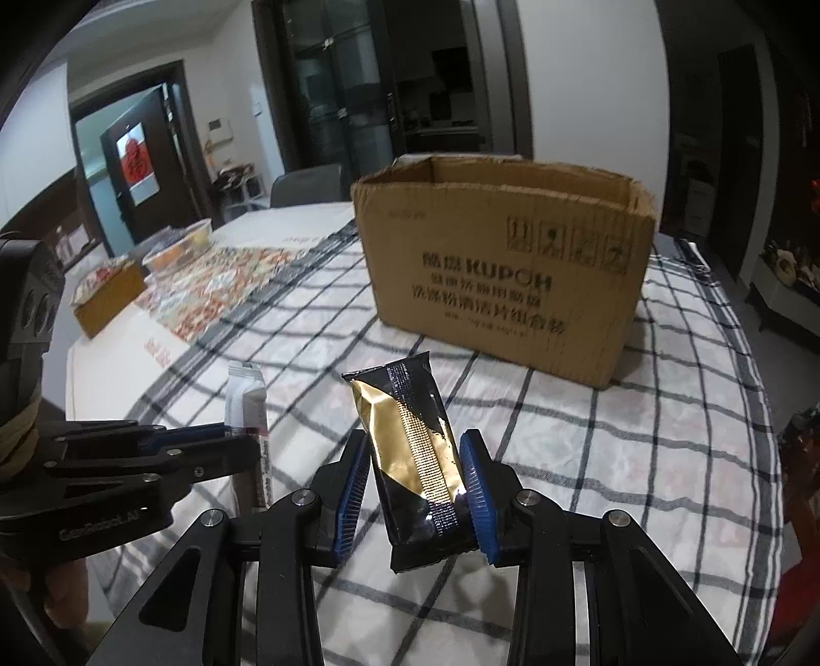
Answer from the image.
which farther the cardboard box @ 503,267 vs the patterned mat @ 226,277 ... the patterned mat
the black-and-gold bar @ 410,446 width, estimated ... 3.1 cm
measured depth of the checked tablecloth @ 590,461 ... 19.1 cm
the black-and-gold bar @ 410,446 z distance from camera ... 11.5 cm
